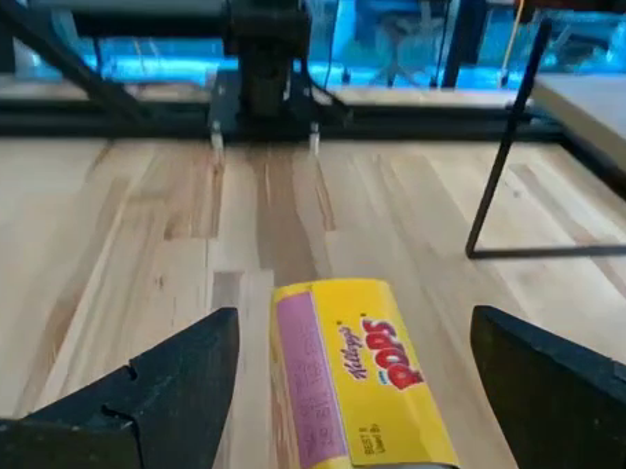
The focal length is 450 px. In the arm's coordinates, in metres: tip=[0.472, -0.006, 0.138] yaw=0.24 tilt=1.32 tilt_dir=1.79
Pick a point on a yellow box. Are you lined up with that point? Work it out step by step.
Yellow box: pixel (362, 439)
Where the gripper would land if lowered straight down: (353, 371)
Error right in the picture ≈ 0.002 m
Error up in the picture ≈ -0.019 m
Picture right, in the arm's axes = (cos(yaw), sin(yaw)) = (cos(0.24), sin(0.24)) = (0.971, 0.238)
Picture up, in the arm's axes = (-sin(yaw), cos(yaw)) = (-0.238, 0.971)
Move = error right × picture right + error up × picture up = 0.002 × (0.971, 0.238) + (-0.019) × (-0.238, 0.971) = (0.006, -0.018) m
Target = tip + move = (0.472, -0.006) + (0.006, -0.018) = (0.478, -0.024) m
Distance to move = √(0.006² + (-0.018)²) = 0.019 m
Lined up (within 0.02 m)? 0.019 < 0.02, so yes
